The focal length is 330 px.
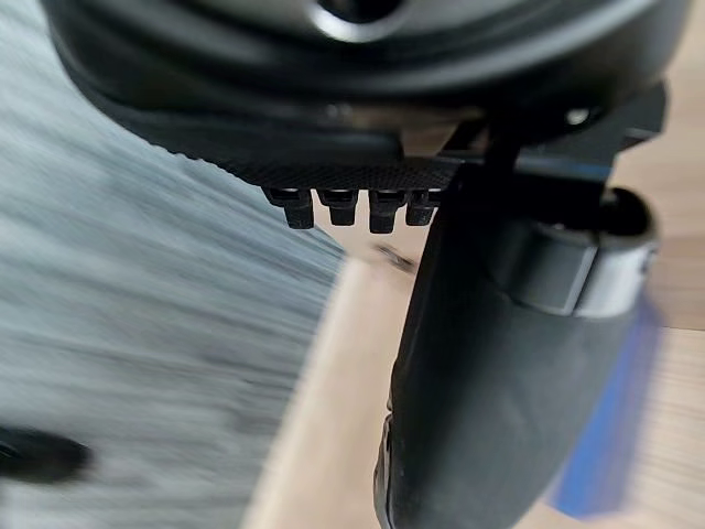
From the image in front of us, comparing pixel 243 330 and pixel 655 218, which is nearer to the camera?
pixel 655 218

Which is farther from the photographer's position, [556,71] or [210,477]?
[210,477]

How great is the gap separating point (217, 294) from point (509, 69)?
618 millimetres

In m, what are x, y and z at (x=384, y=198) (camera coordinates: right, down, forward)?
(0.007, -0.032, 0.127)

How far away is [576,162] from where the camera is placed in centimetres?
4.7

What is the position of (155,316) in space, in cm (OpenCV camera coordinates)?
(-34.3, 6.0, 53.1)

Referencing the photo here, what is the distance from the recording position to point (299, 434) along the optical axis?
63.7 cm

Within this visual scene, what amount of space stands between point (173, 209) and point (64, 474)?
1.393 ft

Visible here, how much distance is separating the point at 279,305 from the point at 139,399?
27.0 centimetres

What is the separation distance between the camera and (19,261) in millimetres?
433

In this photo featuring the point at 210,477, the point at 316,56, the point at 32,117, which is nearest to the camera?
the point at 316,56

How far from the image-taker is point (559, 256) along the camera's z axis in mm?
41

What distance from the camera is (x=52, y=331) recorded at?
0.456m

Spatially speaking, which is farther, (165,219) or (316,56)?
(165,219)

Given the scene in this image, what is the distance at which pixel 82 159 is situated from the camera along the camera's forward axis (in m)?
0.472

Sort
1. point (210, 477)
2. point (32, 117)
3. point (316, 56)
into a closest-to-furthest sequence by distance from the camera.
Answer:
point (316, 56)
point (32, 117)
point (210, 477)

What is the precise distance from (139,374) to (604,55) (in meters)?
0.644

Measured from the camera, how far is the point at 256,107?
0.147ft

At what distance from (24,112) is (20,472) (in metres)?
0.494

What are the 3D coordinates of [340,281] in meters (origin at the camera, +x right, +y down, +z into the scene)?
(-0.055, 0.003, 0.694)

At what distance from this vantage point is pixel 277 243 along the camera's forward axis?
0.650 m

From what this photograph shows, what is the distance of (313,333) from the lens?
2.304 feet
